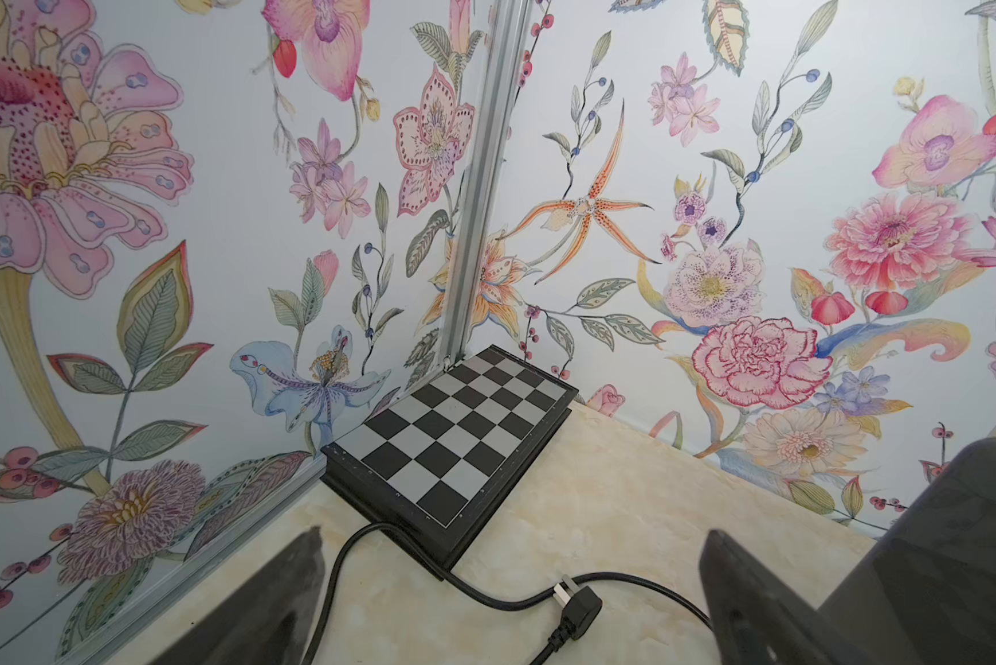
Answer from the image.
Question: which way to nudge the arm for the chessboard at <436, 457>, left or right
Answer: left

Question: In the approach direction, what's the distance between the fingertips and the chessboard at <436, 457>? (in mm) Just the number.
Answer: 236

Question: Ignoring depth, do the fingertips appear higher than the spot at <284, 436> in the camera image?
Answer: no

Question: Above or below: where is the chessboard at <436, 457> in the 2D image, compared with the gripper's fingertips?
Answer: above

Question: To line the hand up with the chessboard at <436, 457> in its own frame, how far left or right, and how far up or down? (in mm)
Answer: 78 to the left; 193 down

